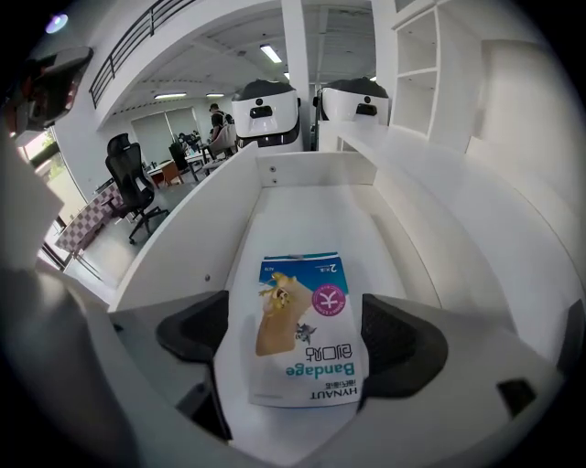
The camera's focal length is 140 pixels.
(1) Tell me whether the packet at (306, 329) is closer to the camera than the spot at (262, 175).
(A) No
(B) Yes
Solution: (B) Yes
(2) Report the depth value at the spot at (217, 202).
(A) 0.087 meters
(B) 0.161 meters
(C) 0.047 meters
(D) 0.298 meters
Solution: (B) 0.161 meters
(3) At what distance from the camera does the spot at (359, 215) appear?
(A) 0.026 meters
(B) 0.111 meters
(C) 0.229 meters
(D) 0.054 meters
Solution: (C) 0.229 meters
